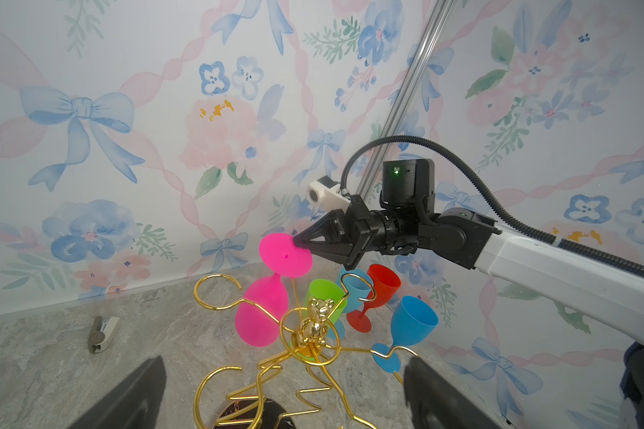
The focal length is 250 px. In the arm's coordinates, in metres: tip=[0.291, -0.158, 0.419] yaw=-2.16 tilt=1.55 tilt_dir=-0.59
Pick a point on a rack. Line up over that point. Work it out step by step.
Rack: at (314, 323)
Going straight down, the gripper lands: below the image
Gap right in the image ≈ 0.058 m
Gap up in the image ≈ 0.117 m
Image right, in the arm's axes = (cos(yaw), sin(yaw)) = (cos(-2.16), sin(-2.16)) = (-0.556, -0.831)
Image up, in the arm's axes = (-sin(yaw), cos(yaw)) = (0.831, -0.556)
Move = gap right × image right + gap up × image up = 0.058 × (-0.556, -0.831) + 0.117 × (0.831, -0.556) = (0.065, -0.113) m
Goal = tip + move = (0.291, -0.158) + (0.065, -0.113) = (0.356, -0.271) m
Length of the move = √(0.065² + (-0.113)²) = 0.130 m
Lined up before the move (within 0.02 m)? 0.130 ≥ 0.02, so no
